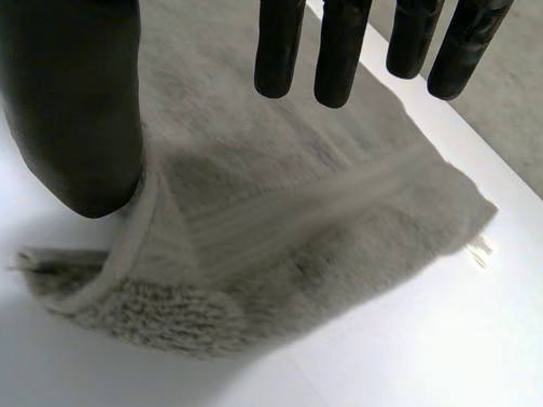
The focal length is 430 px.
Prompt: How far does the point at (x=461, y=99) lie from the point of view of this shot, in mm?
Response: 605 millimetres

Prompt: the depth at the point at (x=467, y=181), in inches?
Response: 18.3 inches

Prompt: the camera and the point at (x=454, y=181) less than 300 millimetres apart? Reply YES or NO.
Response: NO

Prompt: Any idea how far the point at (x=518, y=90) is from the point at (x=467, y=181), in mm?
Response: 202 millimetres

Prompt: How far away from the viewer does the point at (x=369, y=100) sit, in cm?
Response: 45.8 centimetres

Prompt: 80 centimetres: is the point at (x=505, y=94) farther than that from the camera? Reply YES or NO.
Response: NO

